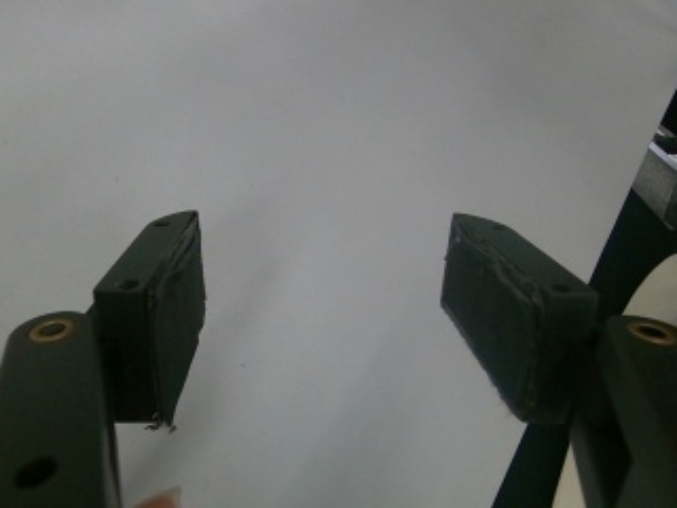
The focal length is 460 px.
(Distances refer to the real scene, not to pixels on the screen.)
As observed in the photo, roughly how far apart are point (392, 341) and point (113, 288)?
0.409 ft

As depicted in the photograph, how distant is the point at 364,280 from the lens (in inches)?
7.26

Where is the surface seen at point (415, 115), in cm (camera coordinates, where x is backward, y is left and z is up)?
(-23.2, -3.8, 6.9)

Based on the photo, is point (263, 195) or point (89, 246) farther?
point (263, 195)

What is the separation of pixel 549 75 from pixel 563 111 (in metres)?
0.027

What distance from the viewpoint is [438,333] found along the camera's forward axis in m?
0.189

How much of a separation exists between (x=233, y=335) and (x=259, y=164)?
0.235ft

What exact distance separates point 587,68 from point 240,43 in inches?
9.16

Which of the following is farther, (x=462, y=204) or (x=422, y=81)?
(x=422, y=81)

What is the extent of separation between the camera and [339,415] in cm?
15.9

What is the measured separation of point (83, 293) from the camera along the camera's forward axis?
5.50 inches

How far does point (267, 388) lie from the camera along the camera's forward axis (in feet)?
0.501

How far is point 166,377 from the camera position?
0.079 metres

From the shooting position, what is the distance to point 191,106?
7.18 inches

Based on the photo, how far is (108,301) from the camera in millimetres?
71

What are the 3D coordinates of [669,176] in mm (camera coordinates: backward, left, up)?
(-1319, -889, 209)

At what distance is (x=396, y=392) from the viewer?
172 millimetres

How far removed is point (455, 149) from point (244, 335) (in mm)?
144

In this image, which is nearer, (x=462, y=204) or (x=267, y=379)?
(x=267, y=379)

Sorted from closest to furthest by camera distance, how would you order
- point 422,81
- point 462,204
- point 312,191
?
point 312,191
point 462,204
point 422,81

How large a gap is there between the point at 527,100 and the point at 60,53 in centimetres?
24.1

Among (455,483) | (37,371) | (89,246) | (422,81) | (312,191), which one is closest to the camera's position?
(37,371)

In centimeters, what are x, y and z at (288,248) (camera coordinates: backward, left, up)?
(-17.6, 1.9, 0.2)
